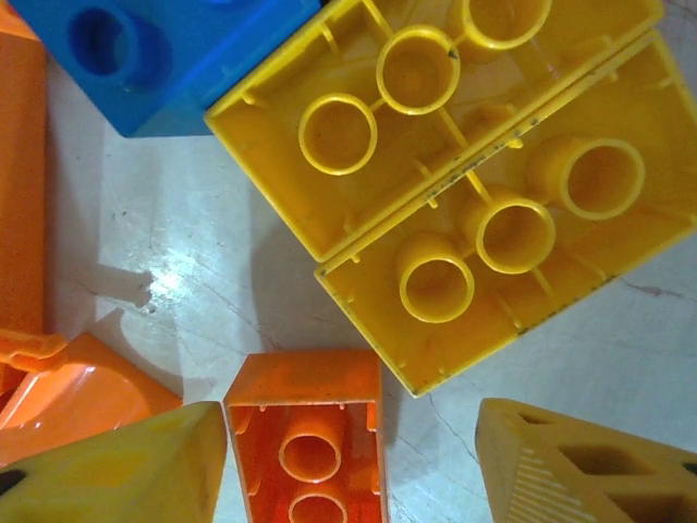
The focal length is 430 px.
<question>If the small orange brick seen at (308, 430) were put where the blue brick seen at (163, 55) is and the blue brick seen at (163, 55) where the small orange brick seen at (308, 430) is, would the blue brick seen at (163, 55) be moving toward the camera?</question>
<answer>no</answer>
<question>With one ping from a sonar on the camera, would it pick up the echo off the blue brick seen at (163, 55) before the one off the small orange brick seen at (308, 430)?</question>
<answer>yes</answer>
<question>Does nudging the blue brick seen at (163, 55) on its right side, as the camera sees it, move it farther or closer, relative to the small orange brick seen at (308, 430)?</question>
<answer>farther</answer>
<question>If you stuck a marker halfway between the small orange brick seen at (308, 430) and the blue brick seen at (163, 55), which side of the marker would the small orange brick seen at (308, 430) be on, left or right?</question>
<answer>right</answer>
